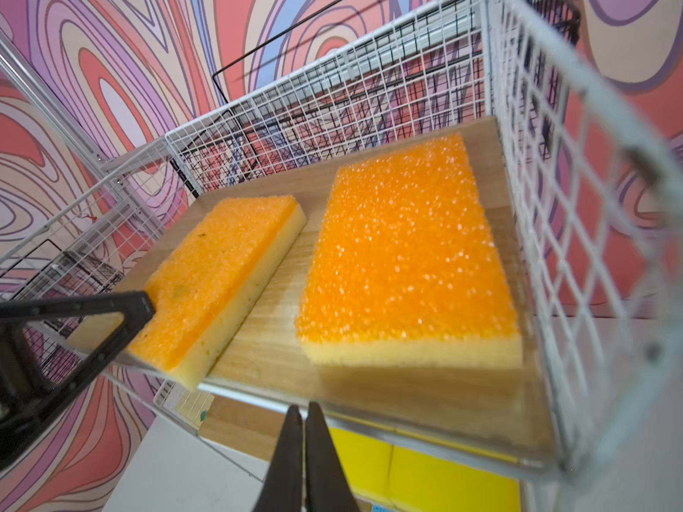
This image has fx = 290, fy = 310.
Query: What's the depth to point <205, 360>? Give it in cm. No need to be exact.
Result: Approximately 13 centimetres.
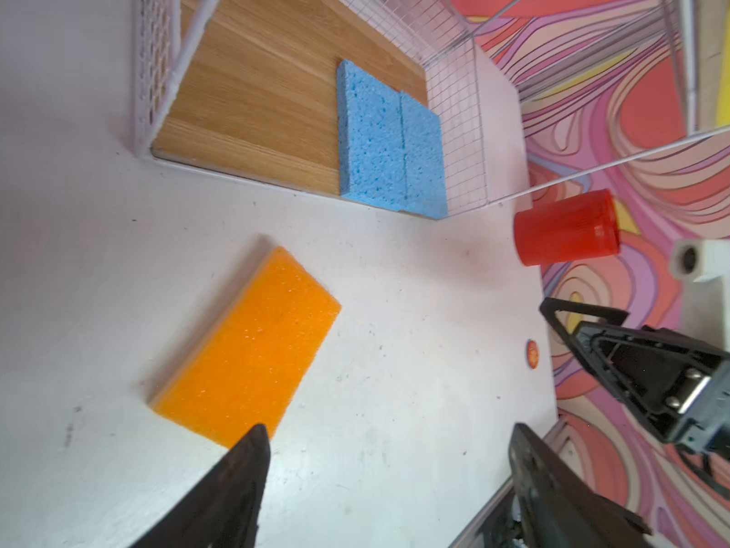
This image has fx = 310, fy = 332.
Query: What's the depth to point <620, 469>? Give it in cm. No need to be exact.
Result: Approximately 59 centimetres.
